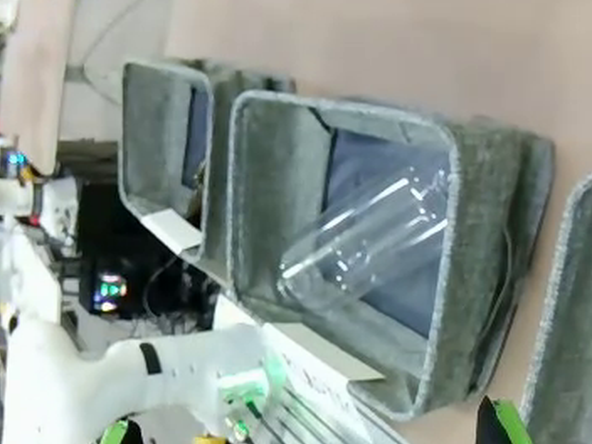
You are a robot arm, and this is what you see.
Range to the surface at <276, 236>? Answer in inches.
Answer:
The scene depth at the surface at <276, 236> is 25.6 inches.
Distance of the surface at <555, 152> from the lens? Answer in inches.
Answer:
The surface at <555, 152> has a depth from the camera of 16.8 inches.
The surface at <276, 236> from the surface at <401, 286>, distance? Answer in inches.
Answer:
A string stretched from the surface at <276, 236> to the surface at <401, 286> would measure 6.3 inches.
Between the surface at <115, 288> and the surface at <555, 152>, what's the distance? Answer in inches.
Answer:
The Euclidean distance from the surface at <115, 288> to the surface at <555, 152> measures 89.1 inches.
How far off is the surface at <401, 286> from whoever took this picture? Answer in inches.
Answer:
The camera's distance to the surface at <401, 286> comes out to 21.5 inches.
